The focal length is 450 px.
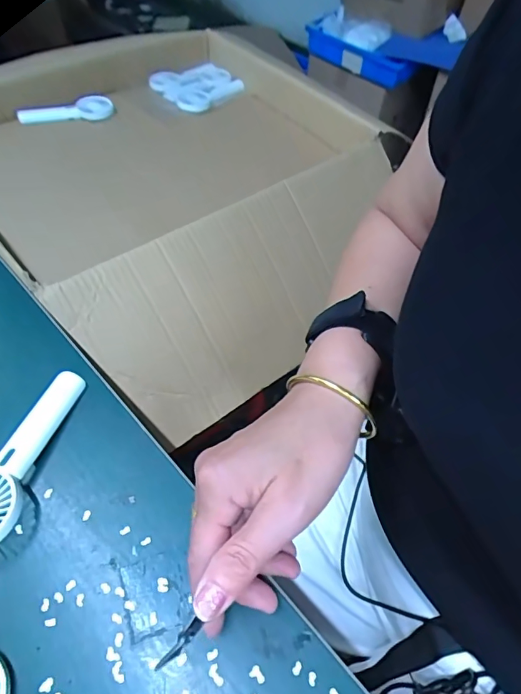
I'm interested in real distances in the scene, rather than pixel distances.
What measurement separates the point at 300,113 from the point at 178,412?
70.0 centimetres

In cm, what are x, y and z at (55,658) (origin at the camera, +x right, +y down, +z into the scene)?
(-12.2, 18.6, 27.0)

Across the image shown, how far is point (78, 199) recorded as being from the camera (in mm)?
823

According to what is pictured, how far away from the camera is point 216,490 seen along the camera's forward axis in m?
0.24

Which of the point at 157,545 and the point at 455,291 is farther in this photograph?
the point at 157,545

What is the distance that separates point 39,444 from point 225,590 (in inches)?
7.48

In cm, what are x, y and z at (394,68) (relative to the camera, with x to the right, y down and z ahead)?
(42.0, -87.4, 141.6)

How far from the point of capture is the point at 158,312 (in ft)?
1.58

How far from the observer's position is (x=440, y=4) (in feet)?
4.40

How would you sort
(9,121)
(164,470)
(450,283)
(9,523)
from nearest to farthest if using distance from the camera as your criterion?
(450,283)
(9,523)
(164,470)
(9,121)

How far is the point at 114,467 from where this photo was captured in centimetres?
33.4

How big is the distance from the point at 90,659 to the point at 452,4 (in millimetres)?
1773

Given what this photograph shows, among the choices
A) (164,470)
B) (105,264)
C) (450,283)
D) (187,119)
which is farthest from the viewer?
(187,119)

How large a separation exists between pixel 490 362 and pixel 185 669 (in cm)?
25.6

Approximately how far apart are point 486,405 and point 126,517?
0.25 meters

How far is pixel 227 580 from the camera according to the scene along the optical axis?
22.2cm

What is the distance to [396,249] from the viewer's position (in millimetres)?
335

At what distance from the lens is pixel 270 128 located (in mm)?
885

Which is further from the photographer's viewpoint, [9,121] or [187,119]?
[187,119]

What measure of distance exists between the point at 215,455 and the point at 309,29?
1.83 metres

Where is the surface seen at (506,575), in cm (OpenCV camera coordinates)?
(14.7, 13.7, 27.0)

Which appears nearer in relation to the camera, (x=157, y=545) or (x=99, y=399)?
(x=157, y=545)

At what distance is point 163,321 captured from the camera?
48.6 cm
